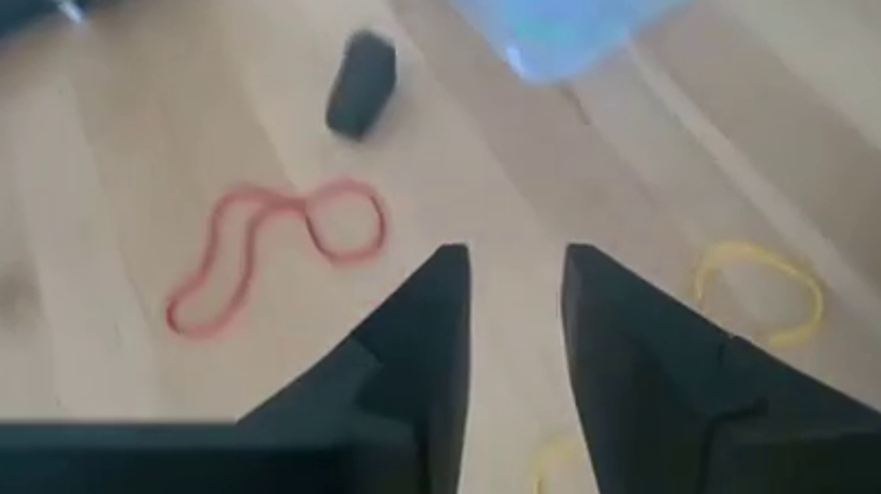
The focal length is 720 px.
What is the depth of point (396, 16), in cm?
41.2
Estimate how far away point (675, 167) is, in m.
0.328
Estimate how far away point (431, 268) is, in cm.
9.3
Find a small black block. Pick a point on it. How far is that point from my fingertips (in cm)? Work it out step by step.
Where the fingertips would meet: pixel (517, 287), depth ≈ 10.9 cm
Small black block: pixel (361, 91), depth ≈ 36.9 cm
Forward = object depth - fingertip depth = 36.9 - 10.9 = 26.0 cm
Right of the fingertips ≈ -5.5 cm
Down from the fingertips ≈ -5.7 cm
Distance = √(forward² + right² + down²) = √(26.0² + (-5.5)² + (-5.7)²) = 27.2 cm
